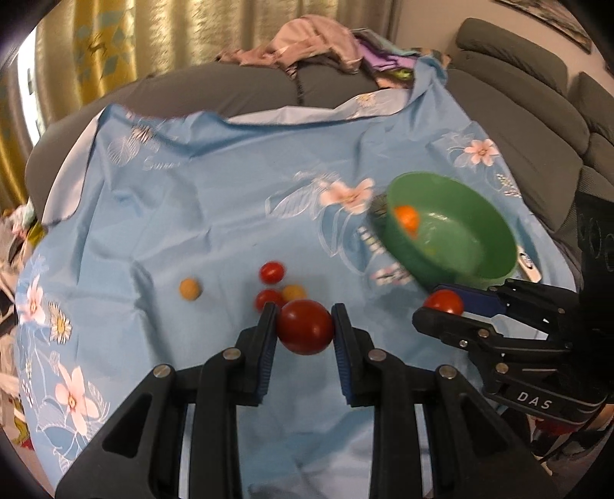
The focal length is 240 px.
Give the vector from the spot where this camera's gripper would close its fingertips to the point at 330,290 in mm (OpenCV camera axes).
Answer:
(27, 10, 137)

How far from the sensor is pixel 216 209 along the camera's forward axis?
31.5 centimetres

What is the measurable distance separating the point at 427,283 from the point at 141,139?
1.869ft

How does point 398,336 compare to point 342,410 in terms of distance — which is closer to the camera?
point 342,410

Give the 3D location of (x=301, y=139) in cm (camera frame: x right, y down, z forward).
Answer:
(-1.4, -25.7, 50.3)

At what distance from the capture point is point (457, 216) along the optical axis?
0.334m

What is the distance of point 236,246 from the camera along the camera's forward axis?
0.964ft

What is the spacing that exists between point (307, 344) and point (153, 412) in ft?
0.234

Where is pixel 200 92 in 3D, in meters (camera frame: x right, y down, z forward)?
(-0.240, -0.354, 0.398)

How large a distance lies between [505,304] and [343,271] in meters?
0.192

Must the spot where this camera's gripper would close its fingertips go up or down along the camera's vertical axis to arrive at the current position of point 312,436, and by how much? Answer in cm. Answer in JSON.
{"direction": "down", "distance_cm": 12.9}

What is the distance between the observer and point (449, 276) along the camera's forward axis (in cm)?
20.1

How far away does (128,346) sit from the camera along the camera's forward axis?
0.177m

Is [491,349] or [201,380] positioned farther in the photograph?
[491,349]

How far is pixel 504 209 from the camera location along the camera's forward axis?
0.418m

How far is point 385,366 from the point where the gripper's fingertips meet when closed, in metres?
0.066

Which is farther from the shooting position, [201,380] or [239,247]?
[239,247]

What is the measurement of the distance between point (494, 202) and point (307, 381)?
58.2 centimetres

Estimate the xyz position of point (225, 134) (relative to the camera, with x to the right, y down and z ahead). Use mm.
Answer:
(-185, -259, 458)

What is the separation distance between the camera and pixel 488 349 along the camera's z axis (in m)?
0.084

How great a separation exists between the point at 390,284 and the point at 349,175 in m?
0.237

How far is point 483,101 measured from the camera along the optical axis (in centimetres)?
53.9

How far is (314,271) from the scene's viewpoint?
0.930ft

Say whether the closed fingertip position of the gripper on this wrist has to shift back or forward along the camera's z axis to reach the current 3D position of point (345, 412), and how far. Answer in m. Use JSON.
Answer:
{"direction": "forward", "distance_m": 0.048}

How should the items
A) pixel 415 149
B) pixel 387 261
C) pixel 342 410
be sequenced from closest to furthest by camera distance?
pixel 342 410 → pixel 387 261 → pixel 415 149

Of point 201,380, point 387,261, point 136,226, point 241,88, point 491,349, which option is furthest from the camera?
point 241,88

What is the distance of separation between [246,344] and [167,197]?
0.309m
